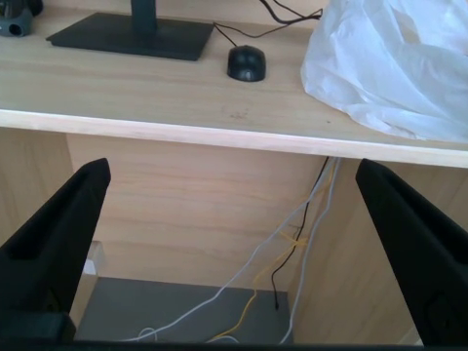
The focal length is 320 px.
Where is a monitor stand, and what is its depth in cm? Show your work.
Pixel: (137, 34)
Endpoints: (80, 20), (210, 34)
Apparent span = sqrt((210 - 80)^2 + (34 - 20)^2) = 131 px
True span: about 21.6 cm
Depth = focal length * true span / apparent span = 320 * 21.6 / 131 = 52.8 cm
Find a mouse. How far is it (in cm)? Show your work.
Pixel: (246, 58)
Endpoints: (228, 63), (265, 63)
Apparent span = 265 - 228 = 37 px
True span: about 4.7 cm
Depth = focal length * true span / apparent span = 320 * 4.7 / 37 = 40.6 cm
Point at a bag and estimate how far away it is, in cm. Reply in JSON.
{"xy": [414, 68], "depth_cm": 28.1}
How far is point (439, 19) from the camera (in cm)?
42.7
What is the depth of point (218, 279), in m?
1.120
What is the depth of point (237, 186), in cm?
87.8
